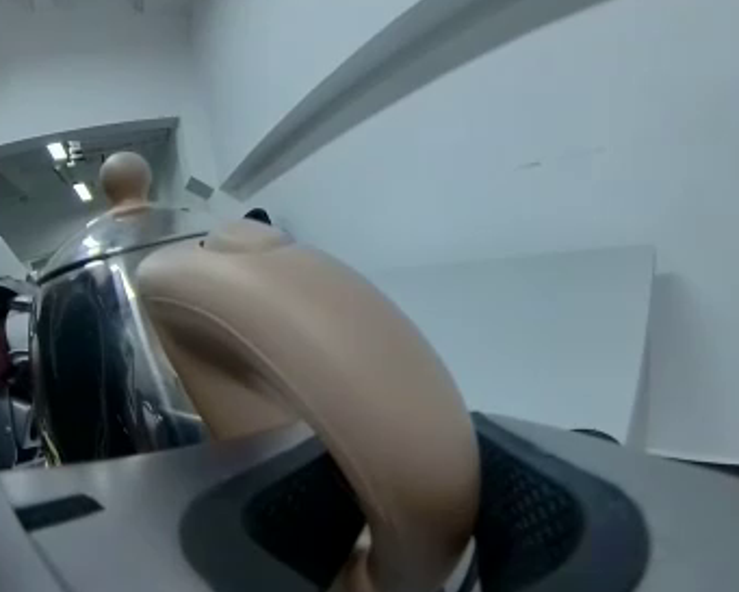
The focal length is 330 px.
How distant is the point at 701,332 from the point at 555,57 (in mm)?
741

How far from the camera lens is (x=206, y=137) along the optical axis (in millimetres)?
2109

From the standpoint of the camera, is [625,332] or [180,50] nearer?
[625,332]

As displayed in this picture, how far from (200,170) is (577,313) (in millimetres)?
2417

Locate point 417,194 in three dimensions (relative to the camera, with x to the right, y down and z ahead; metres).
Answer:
(0.154, -0.337, 1.038)

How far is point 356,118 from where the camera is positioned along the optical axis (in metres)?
1.12

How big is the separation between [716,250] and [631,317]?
43.0cm

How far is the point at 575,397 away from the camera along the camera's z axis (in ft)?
0.84

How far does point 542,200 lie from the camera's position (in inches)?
28.62

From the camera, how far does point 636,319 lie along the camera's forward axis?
32.5cm

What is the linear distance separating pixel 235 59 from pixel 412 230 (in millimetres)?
1426

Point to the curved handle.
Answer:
[354, 389]

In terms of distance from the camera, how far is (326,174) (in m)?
1.39

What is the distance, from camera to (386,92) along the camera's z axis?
0.97m

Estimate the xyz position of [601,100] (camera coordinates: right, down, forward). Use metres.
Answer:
(0.503, -0.421, 0.526)

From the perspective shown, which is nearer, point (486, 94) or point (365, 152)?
point (486, 94)

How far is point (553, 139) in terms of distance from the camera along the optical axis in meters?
0.65
